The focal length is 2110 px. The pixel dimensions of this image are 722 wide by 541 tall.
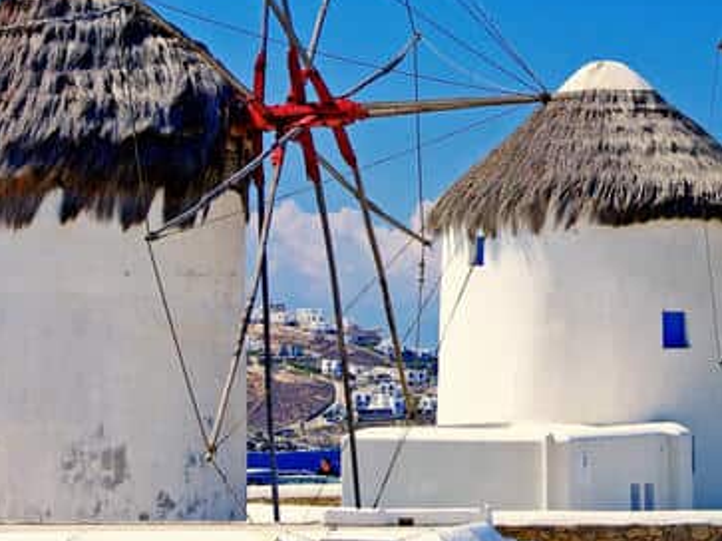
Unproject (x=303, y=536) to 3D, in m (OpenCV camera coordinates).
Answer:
(-0.48, 2.24, 18.04)

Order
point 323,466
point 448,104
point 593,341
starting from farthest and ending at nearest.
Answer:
point 323,466, point 593,341, point 448,104

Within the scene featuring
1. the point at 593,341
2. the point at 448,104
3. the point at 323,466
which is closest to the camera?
the point at 448,104

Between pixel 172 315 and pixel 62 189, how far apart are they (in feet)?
6.42

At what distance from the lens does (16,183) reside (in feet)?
80.3

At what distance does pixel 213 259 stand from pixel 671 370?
7354mm

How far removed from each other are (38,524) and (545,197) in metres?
11.7

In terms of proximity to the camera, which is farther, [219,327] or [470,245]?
[470,245]

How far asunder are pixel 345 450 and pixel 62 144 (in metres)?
5.74

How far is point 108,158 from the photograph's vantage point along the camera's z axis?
80.6 feet

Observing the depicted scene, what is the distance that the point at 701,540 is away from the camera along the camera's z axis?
2429cm

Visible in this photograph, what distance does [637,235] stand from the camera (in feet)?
97.5

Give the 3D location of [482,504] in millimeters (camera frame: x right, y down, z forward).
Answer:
(1553, 2993, 27062)

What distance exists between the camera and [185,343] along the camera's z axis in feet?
83.3

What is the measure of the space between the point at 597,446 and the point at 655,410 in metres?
2.58

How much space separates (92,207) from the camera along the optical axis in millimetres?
24690

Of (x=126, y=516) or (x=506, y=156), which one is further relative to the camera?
(x=506, y=156)

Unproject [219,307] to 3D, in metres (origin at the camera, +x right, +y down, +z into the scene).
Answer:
(-1.70, 0.44, 26.02)

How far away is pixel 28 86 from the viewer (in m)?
25.0

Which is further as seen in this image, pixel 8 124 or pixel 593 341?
pixel 593 341

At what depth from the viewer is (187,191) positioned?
25.1 metres

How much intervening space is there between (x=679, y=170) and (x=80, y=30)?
9153mm

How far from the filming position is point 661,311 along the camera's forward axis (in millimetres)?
29622
